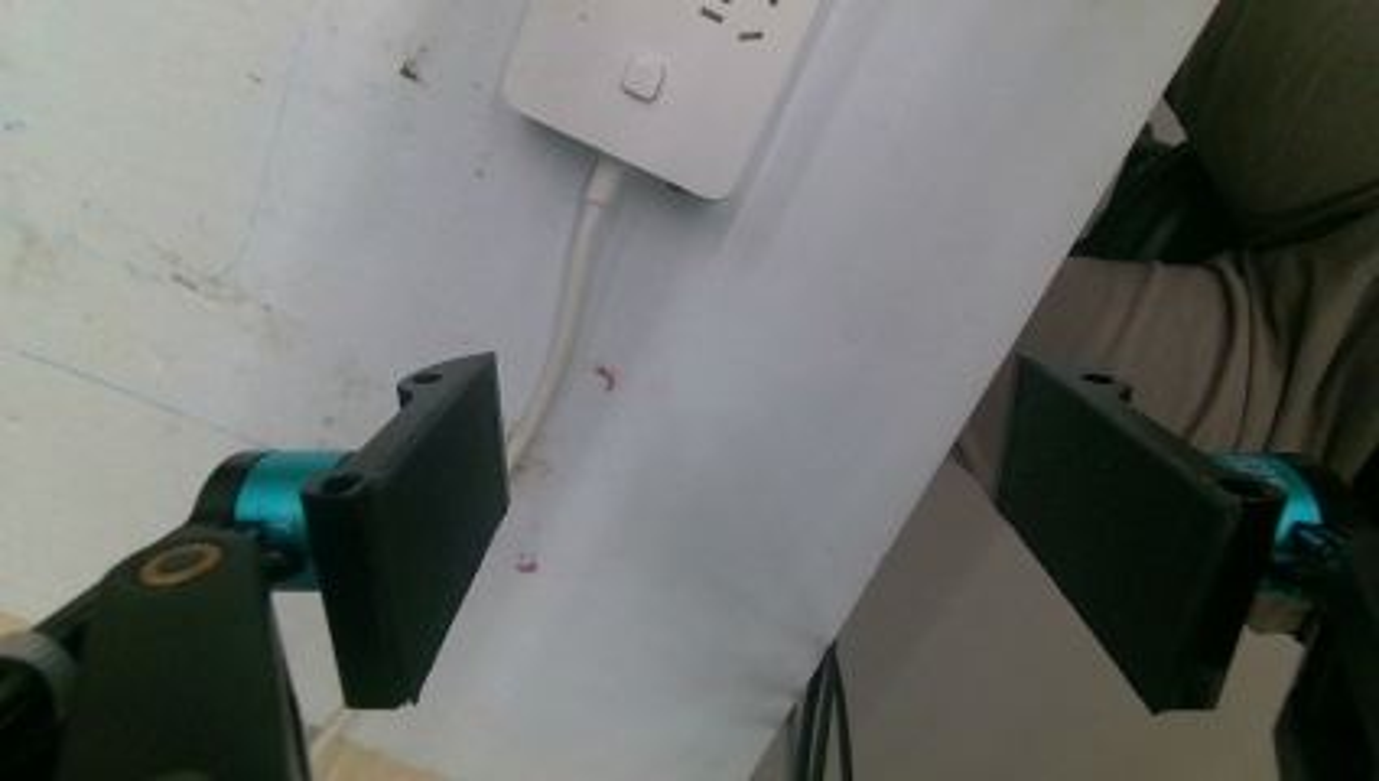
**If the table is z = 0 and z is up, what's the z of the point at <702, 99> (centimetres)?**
Its height is 3 cm.

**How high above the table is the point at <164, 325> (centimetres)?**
It's 0 cm up.

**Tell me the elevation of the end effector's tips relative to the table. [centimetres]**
I'd estimate 18 cm.

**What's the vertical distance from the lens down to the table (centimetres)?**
It's 28 cm up.

